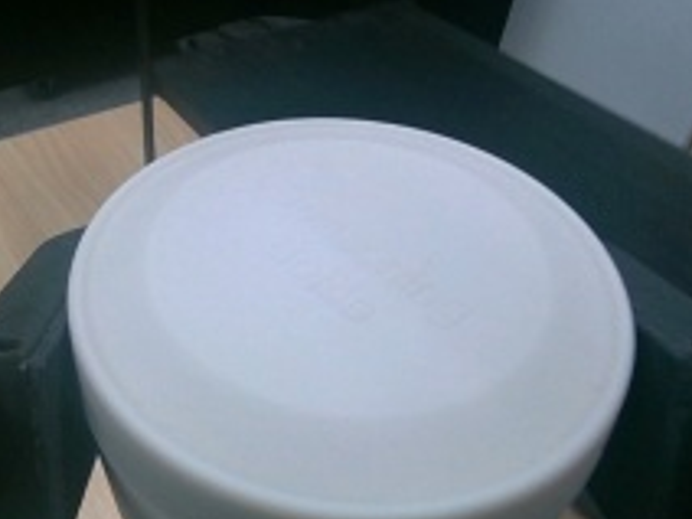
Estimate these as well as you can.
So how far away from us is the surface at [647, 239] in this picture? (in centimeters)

38.4 cm.

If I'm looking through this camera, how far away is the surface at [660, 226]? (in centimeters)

39.4 cm.

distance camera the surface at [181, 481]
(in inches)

2.6 in.

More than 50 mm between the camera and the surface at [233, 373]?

Yes.

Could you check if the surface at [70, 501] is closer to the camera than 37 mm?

No.

